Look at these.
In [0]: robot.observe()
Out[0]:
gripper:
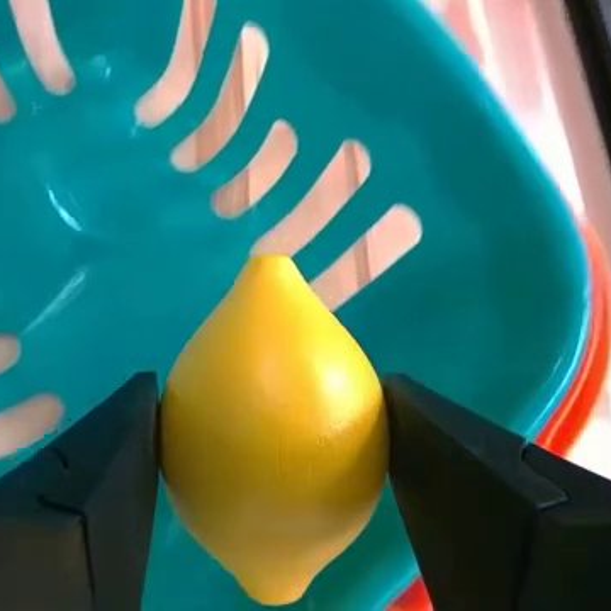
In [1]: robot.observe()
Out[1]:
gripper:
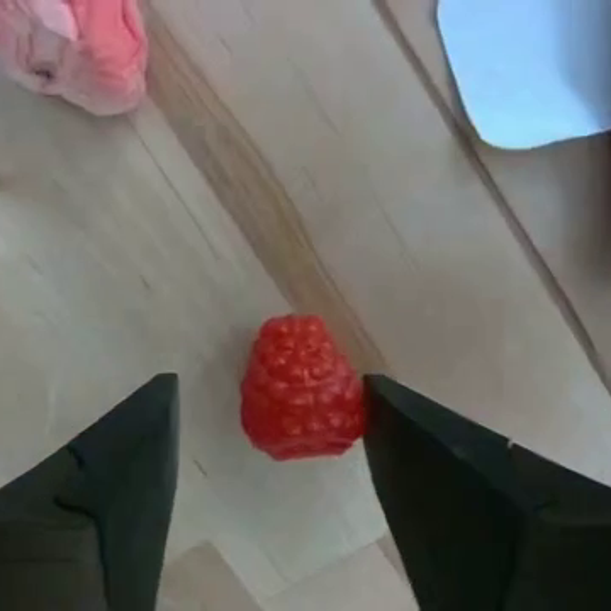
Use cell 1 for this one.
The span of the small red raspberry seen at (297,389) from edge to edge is 0.9 inches.
